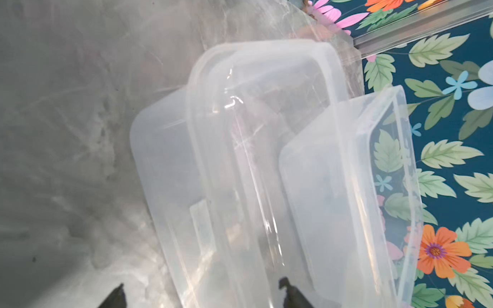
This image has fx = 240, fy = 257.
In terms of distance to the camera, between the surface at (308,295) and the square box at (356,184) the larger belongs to the surface at (308,295).
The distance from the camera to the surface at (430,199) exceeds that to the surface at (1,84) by 40.8 centimetres.
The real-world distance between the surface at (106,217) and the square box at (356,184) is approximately 15.8 centimetres.
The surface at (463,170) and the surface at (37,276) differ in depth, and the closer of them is the surface at (37,276).
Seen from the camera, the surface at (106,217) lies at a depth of 10.6 centimetres.
